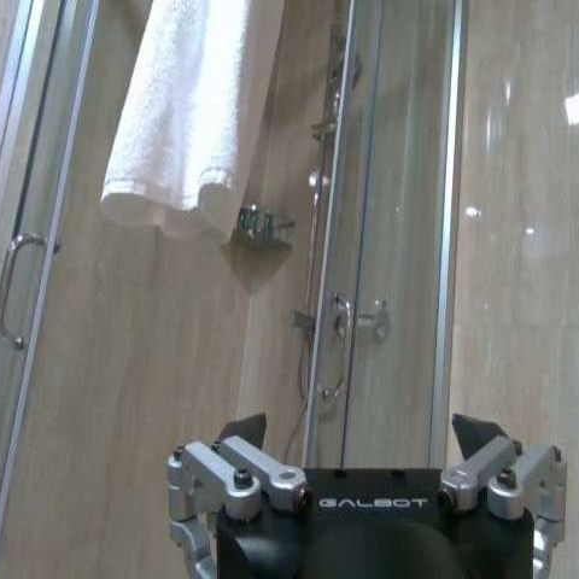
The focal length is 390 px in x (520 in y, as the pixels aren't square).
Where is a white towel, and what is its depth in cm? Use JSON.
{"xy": [187, 132], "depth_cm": 57.7}
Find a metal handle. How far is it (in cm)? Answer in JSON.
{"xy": [21, 240], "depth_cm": 70.2}
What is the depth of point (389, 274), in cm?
121.1
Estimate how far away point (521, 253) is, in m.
0.959
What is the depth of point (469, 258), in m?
1.027
